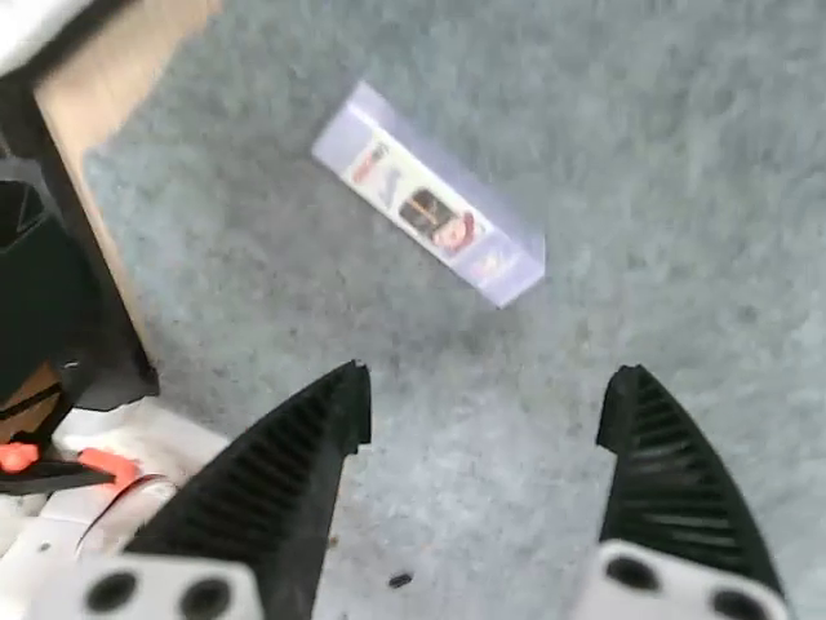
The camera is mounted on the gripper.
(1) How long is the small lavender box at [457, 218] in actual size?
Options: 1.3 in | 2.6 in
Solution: 2.6 in
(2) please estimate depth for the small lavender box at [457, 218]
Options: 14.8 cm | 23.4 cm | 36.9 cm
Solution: 14.8 cm
